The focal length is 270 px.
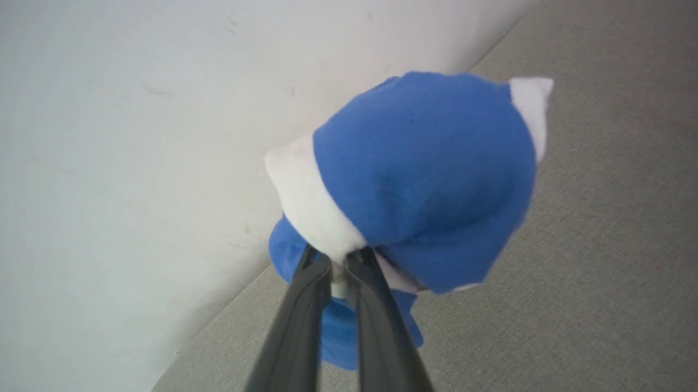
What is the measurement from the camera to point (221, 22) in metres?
0.248

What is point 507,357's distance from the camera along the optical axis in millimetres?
224

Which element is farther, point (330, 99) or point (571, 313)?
point (330, 99)

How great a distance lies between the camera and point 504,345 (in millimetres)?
229

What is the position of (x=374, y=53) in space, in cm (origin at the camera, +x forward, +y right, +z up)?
(37.2, 3.7, 18.8)

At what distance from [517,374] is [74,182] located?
1.488ft

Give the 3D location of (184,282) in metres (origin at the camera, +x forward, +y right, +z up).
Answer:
(0.451, -0.281, -0.163)

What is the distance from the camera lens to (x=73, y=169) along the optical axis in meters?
0.252

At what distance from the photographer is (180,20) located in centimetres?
23.0

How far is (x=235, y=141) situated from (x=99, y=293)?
0.981 ft

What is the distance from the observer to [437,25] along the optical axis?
0.403m

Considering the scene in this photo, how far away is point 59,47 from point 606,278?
0.490m

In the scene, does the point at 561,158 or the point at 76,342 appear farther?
the point at 76,342

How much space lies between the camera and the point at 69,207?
0.271 metres

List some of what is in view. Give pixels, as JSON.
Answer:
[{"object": "garment", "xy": [425, 180]}]

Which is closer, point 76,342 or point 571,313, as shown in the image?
point 571,313

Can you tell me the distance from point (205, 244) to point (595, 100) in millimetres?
569

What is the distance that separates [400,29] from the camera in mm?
370
